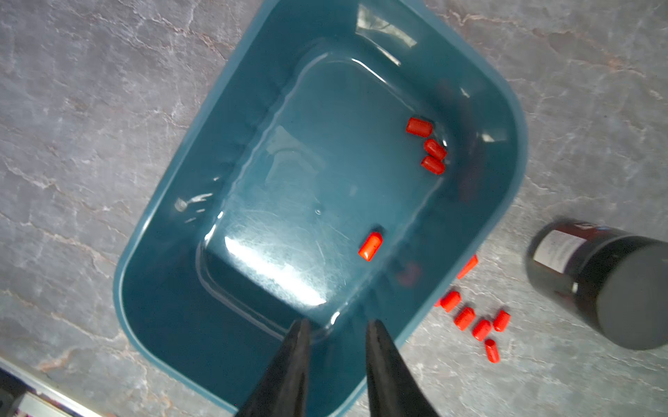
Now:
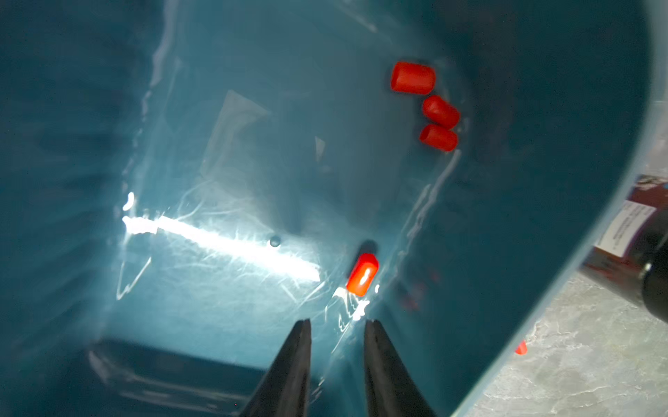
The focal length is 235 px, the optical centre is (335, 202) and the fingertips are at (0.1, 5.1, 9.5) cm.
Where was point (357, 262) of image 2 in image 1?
[368, 237]
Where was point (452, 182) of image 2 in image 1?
[437, 194]
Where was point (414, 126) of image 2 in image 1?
[417, 155]
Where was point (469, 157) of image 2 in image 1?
[450, 183]
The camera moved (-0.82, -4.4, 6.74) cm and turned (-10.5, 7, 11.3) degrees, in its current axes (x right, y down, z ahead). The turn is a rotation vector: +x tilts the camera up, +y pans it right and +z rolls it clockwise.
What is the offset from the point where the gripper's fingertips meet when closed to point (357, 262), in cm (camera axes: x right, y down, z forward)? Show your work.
In image 1: (368, 237)
Lens distortion: small
With the camera's turn undone = (368, 237) rotated by (10.5, -7, -11.3) degrees = (341, 190)
Parallax in y = 190 - 262 = -72 px
Pixels from centre = 190 - 202 = -12 px
Depth = (focal length · move down - pixels from centre · move ahead) / parallax = (235 · (-4.4) - (-12) · 6.74) / (-72) = (-1034 - (-80.88)) / (-72) = -953.12 / (-72) = 13.2 cm
Right of the camera ≈ 1.3 cm
Down from the camera ≈ 3.1 cm
From the fingertips = (right, down, depth) - fingertips = (1.3, 3.1, 13.2) - (0.1, 5.1, 9.5) = (1.2, -2.0, 3.7) cm
Between the fingers? no
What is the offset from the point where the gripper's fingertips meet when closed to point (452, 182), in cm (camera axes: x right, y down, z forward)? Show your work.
In image 1: (437, 194)
Lens distortion: small
With the camera's turn undone = (437, 194) rotated by (10.5, -7, -11.3) degrees = (399, 135)
Parallax in x = 399 - 452 = -53 px
Pixels from centre = 399 - 335 = 64 px
Depth = (focal length · move right - pixels from centre · move ahead) / parallax = (235 · (-0.82) - 64 · 6.74) / (-53) = (-192.7 - 431.36) / (-53) = -624.06 / (-53) = 11.8 cm
Right of the camera = (x - centre x) · depth / focal length = (452 - 335) · 11.8 / 235 = 5.9 cm
Down from the camera = (y - centre y) · depth / focal length = (182 - 202) · 11.8 / 235 = -1.0 cm
From the fingertips = (right, down, depth) - fingertips = (5.9, -1.0, 11.8) - (0.1, 5.1, 9.5) = (5.8, -6.1, 2.3) cm
Between the fingers? no
